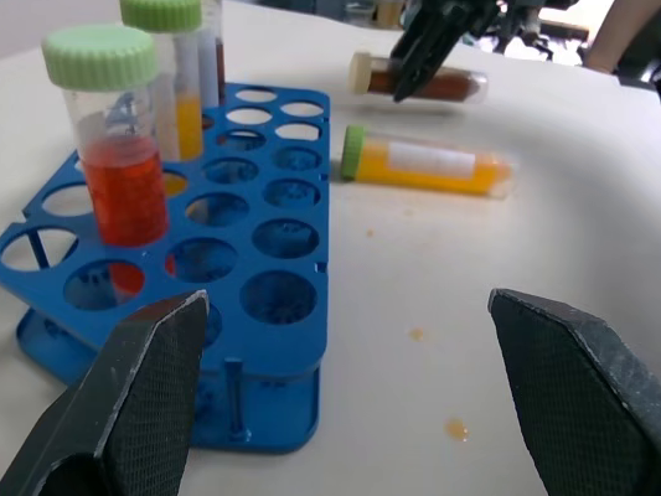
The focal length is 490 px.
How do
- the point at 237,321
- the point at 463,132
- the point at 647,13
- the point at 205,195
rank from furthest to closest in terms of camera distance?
the point at 647,13, the point at 463,132, the point at 205,195, the point at 237,321

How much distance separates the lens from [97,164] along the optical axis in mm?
168

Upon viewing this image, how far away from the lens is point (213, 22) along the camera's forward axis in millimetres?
276

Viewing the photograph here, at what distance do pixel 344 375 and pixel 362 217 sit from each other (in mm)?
122

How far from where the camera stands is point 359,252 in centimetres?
27.3

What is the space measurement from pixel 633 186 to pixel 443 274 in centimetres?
20.5

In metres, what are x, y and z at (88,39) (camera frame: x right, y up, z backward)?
(-0.076, 0.066, -0.153)

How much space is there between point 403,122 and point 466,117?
0.211 ft

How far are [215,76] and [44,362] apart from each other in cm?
18.5

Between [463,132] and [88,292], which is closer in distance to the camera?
[88,292]

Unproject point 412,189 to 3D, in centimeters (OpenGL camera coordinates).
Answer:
(5.5, 3.9, -33.5)

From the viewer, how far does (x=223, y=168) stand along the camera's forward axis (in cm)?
25.4

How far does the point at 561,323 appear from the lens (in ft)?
0.255

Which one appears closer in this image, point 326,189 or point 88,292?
point 88,292

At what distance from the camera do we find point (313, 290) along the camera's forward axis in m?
0.180

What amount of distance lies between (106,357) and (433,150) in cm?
28.6

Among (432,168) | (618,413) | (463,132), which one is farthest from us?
(463,132)

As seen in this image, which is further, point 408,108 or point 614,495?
point 408,108

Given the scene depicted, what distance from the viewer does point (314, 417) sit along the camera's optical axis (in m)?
0.182

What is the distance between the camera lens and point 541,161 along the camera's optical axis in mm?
389

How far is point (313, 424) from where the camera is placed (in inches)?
7.07

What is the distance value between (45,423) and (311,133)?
26.1 cm

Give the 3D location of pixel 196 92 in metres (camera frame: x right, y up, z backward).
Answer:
(-0.064, 0.075, -0.236)
